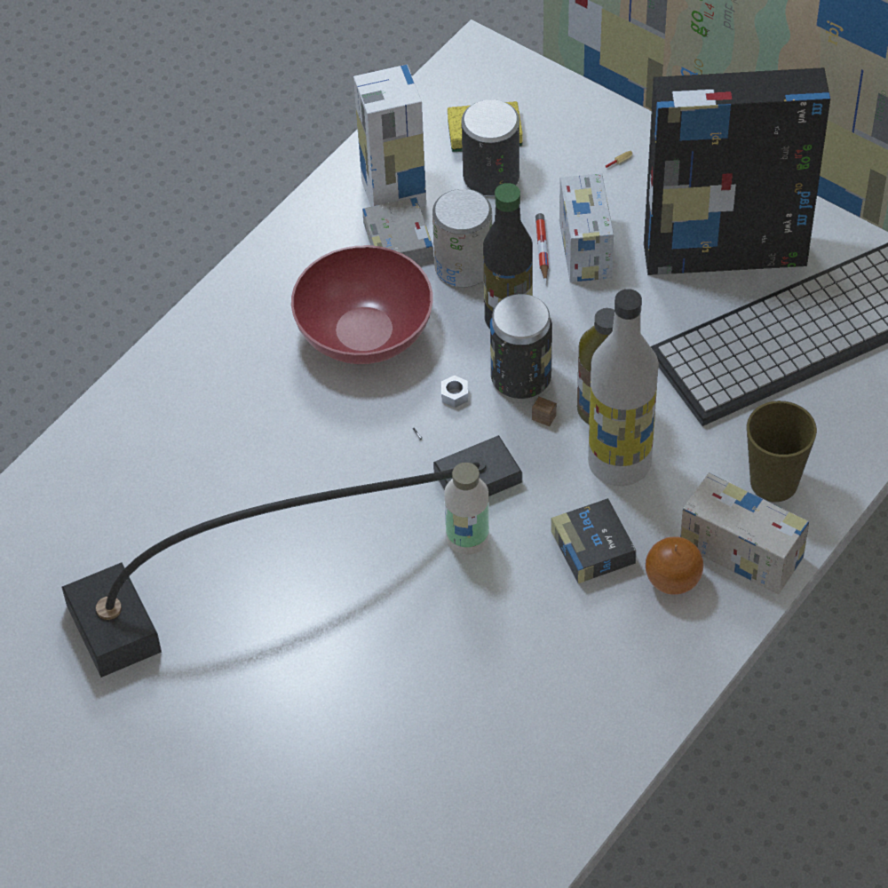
Estimate the distance from the camera to the nut seen at (451, 385). Answer in feet.

About 10.1 feet

In this image, is the box seen at (593, 541) over 20 feet away from the camera?

No

Please tell me the depth of the jar seen at (520, 346) as seen from the camera. Answer in feet.

About 9.8 feet

Estimate the real-world distance between the jar seen at (520, 346) and the box seen at (593, 541). Answer in feet.

About 0.8 feet

